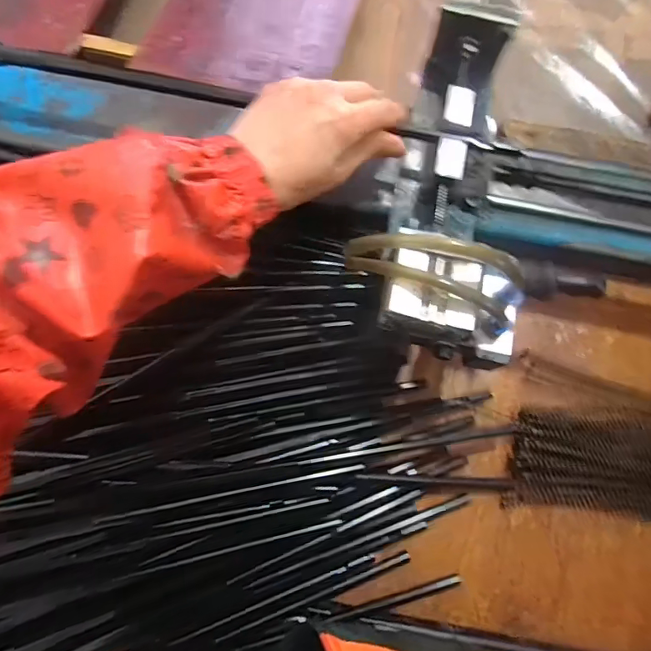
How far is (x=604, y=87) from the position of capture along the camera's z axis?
0.49 m

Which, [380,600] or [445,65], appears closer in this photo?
[445,65]

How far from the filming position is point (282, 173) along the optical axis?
0.28 meters

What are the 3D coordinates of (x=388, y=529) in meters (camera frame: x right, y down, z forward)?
(0.053, 0.164, 0.406)

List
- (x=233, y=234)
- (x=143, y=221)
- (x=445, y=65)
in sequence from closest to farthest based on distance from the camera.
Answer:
(x=143, y=221), (x=233, y=234), (x=445, y=65)

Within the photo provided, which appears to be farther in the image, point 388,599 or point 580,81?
point 580,81

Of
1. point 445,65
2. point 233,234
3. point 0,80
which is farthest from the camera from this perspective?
point 0,80

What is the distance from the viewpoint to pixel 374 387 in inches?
17.05

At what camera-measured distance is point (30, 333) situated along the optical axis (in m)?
0.22

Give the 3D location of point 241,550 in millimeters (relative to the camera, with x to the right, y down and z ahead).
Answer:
(-65, 175, 401)

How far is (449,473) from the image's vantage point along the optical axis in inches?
16.22

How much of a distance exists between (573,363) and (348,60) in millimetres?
385

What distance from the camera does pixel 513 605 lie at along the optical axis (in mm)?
400

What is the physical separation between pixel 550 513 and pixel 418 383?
0.503 ft

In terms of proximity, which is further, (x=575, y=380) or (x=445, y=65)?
(x=575, y=380)

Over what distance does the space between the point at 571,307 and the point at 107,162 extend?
400mm

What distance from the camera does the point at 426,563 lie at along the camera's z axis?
0.41 meters

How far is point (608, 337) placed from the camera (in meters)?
0.43

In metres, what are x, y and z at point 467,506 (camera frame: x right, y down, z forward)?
(0.120, 0.149, 0.411)

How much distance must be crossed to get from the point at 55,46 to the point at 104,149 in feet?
0.85

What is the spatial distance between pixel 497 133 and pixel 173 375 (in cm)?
38.8

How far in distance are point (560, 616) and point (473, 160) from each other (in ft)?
1.22

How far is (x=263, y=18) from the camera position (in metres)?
0.43
